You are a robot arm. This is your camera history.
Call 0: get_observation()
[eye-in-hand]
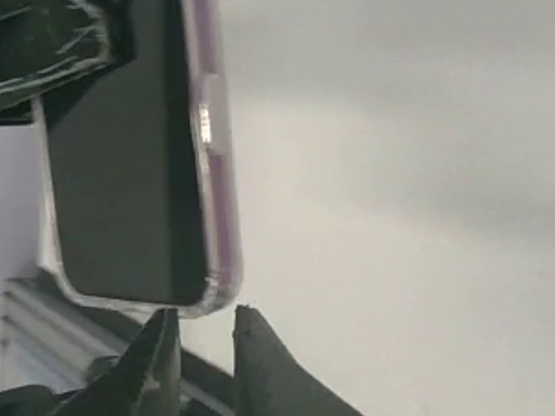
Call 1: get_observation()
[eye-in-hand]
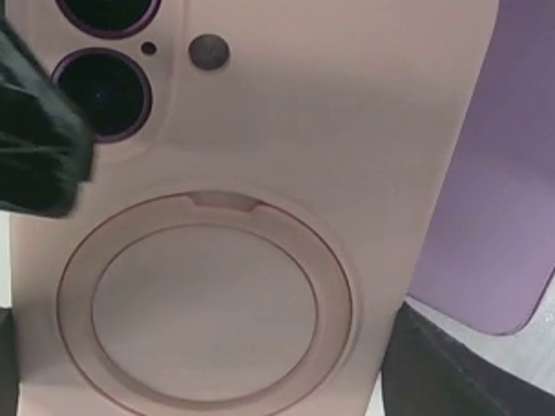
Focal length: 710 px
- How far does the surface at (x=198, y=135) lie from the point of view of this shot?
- Roughly 115mm
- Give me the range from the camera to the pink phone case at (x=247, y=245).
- Roughly 124mm
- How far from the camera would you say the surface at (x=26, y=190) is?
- Roughly 88mm
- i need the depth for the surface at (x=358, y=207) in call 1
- Roughly 123mm
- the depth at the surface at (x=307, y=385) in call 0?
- Roughly 99mm
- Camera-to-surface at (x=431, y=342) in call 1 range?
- Roughly 120mm
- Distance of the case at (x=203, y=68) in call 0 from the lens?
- Roughly 179mm
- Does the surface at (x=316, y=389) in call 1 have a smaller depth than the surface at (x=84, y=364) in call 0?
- Yes
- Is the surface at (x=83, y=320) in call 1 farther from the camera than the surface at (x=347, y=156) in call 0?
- No
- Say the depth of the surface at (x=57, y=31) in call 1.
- Roughly 106mm
